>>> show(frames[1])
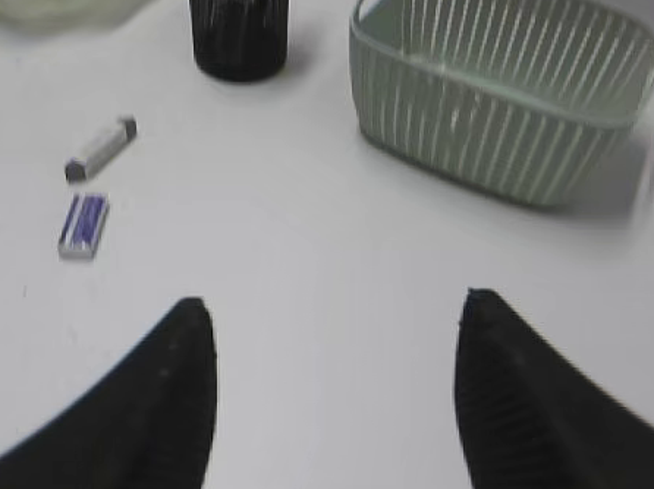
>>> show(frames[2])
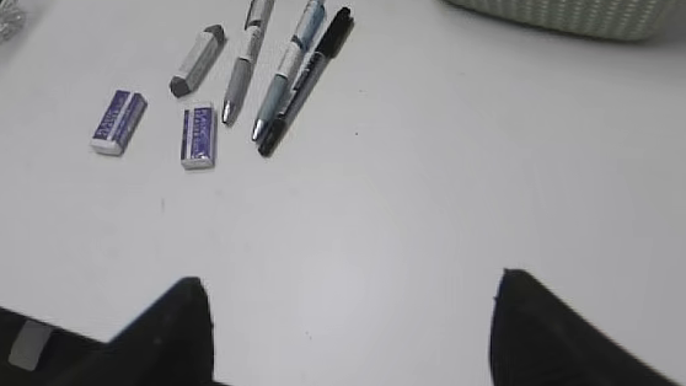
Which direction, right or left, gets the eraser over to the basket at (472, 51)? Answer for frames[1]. right
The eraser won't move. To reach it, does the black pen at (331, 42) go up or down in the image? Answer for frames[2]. down
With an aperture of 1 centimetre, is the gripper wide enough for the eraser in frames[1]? no
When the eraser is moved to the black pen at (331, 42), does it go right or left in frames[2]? right
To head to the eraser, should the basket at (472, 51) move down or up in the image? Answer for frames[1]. down
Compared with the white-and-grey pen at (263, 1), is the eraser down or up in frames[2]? down
